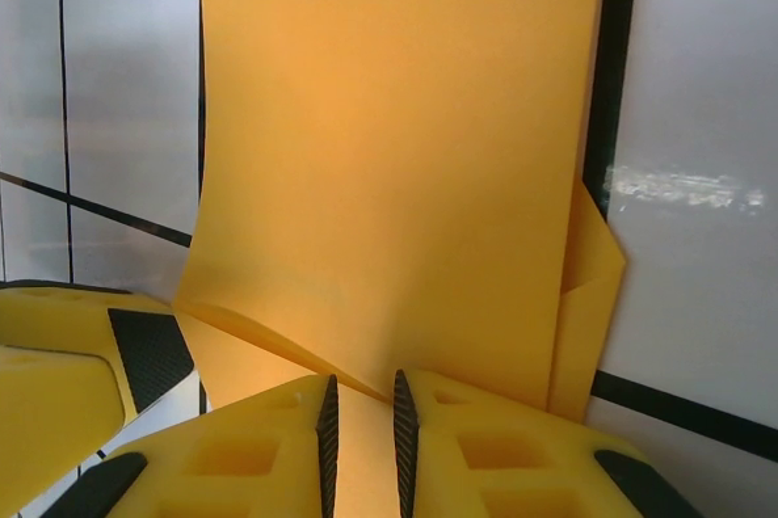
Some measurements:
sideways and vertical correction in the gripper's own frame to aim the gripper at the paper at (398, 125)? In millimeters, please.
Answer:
right by 5 millimeters and up by 44 millimeters
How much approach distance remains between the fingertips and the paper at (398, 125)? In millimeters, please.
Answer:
approx. 21 millimeters
